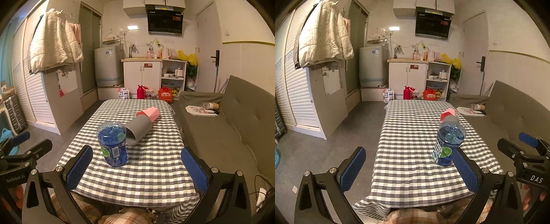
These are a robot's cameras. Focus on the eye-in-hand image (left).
[request] Which one is closer up, the blue cup at column 113, row 143 or the red flask at column 140, row 92?
[reply] The blue cup.
[request] What's the distance to the grey tube at column 139, row 128 from the camera position?
[reply] 12.6 inches.
[request] Work out how much farther the washing machine at column 108, row 67 lies from the camera than the surface at column 157, row 170 does.
[reply] 60.2 inches.
[request] So is the pink faceted cap at column 149, row 113 further from the camera than 30 inches, would you say? Answer yes or no.
[reply] No.
[request] Tell me the distance between the camera and the surface at column 177, row 145.
[reply] 12.7 inches.
[request] Using depth, how far is the red flask at column 140, row 92 from the pink faceted cap at column 149, row 113?
[reply] 52.6 inches.
